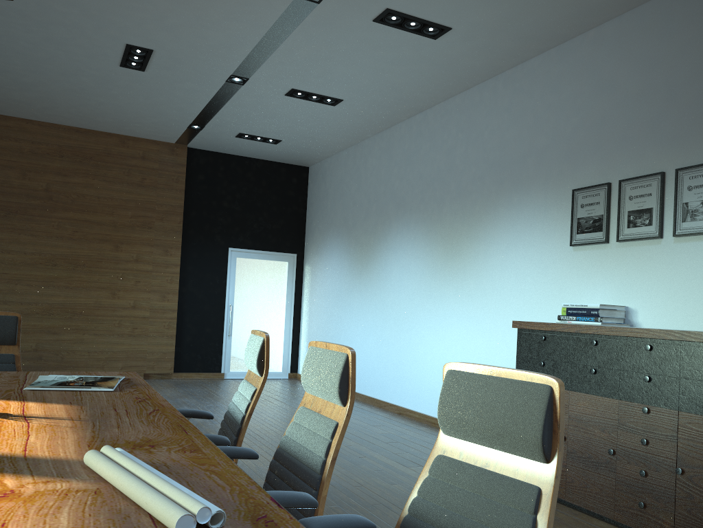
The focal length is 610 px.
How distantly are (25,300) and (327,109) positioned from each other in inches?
200

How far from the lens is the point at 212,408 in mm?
7211

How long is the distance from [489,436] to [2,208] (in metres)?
8.87

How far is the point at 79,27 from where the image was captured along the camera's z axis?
562cm

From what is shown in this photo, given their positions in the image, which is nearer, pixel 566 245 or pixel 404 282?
pixel 566 245

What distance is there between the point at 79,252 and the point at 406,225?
4.90m

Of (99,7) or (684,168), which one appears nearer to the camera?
(684,168)

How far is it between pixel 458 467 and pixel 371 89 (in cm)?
583

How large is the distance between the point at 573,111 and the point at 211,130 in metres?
5.35

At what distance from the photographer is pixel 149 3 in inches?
200

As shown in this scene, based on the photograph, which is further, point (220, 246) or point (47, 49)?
point (220, 246)

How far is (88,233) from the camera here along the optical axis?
355 inches

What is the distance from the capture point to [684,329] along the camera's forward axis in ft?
13.8

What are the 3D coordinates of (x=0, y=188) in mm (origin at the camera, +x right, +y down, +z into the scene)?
(-4919, -1457, 8520)

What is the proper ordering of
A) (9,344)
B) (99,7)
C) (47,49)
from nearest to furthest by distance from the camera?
1. (9,344)
2. (99,7)
3. (47,49)

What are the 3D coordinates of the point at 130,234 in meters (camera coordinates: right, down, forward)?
(-3.37, -0.89, 9.29)

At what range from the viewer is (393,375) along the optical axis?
7.70 meters

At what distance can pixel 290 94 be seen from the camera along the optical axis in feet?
23.3

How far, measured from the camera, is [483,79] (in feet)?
20.8

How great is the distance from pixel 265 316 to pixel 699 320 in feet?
24.0

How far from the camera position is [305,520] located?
5.36ft

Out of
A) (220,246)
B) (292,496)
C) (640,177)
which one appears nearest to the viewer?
(292,496)

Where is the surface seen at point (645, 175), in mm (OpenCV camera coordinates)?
(2192, -867, 4533)
